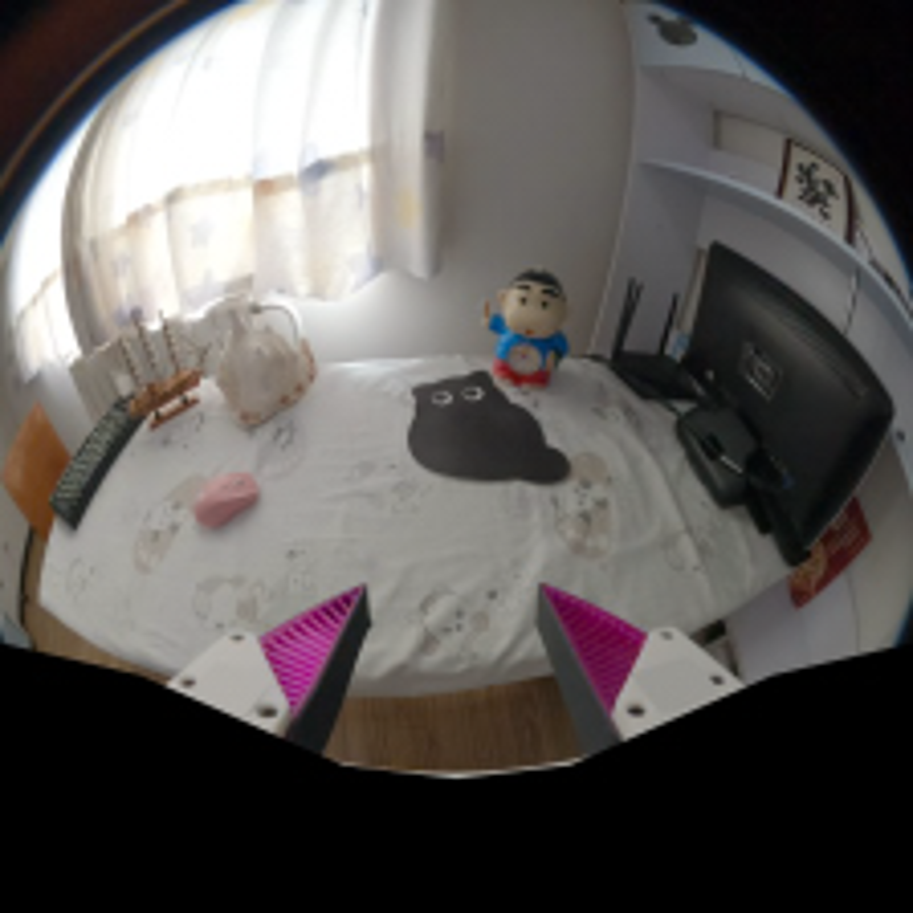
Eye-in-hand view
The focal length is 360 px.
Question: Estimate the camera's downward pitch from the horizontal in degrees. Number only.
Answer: 47

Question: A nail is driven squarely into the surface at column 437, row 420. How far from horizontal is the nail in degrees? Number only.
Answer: 89

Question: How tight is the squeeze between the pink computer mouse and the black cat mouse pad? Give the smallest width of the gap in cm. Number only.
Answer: 22

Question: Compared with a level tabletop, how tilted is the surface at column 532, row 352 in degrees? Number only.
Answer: 86

